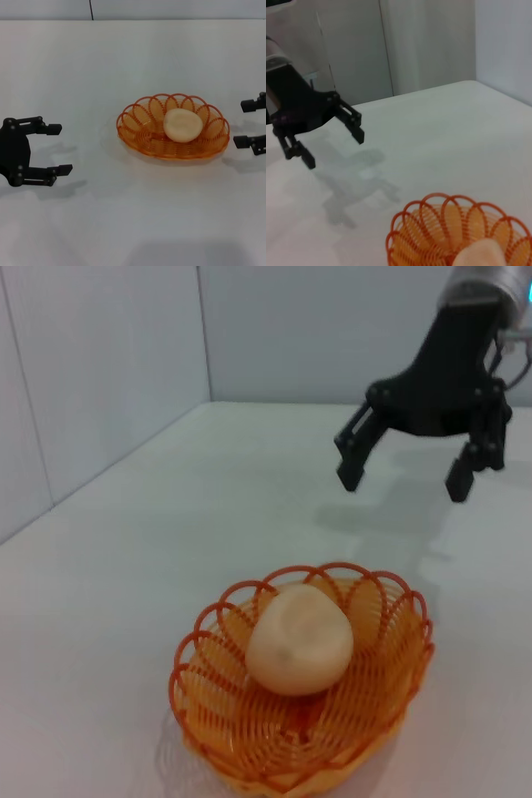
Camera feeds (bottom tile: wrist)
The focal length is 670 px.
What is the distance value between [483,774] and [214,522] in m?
0.34

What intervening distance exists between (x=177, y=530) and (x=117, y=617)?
0.466 ft

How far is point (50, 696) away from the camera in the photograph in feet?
1.34

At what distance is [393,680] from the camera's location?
0.37m

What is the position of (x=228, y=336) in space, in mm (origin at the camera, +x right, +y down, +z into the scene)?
(-52, -273, 947)

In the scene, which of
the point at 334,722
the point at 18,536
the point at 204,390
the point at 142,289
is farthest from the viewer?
the point at 204,390

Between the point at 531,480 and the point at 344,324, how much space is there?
1.164 feet

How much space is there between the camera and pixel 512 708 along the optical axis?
15.01 inches

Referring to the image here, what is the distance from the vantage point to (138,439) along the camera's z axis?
2.677 ft

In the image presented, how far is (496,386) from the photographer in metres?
0.42

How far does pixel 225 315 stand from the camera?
3.070ft

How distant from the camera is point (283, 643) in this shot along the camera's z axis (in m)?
0.37

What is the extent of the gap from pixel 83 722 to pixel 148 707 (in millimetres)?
37

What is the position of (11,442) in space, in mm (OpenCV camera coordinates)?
(-228, -80, 606)

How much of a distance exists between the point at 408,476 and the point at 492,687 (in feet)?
1.09

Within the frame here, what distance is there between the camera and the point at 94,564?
0.56 meters

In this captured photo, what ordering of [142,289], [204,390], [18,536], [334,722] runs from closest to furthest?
[334,722] → [18,536] → [142,289] → [204,390]

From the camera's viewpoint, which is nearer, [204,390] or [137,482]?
[137,482]

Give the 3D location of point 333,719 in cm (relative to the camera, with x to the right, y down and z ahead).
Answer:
(3.5, 10.0, 35.9)

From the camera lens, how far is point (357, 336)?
0.90 m

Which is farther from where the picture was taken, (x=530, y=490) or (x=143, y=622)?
(x=530, y=490)

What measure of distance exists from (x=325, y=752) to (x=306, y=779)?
0.171 ft
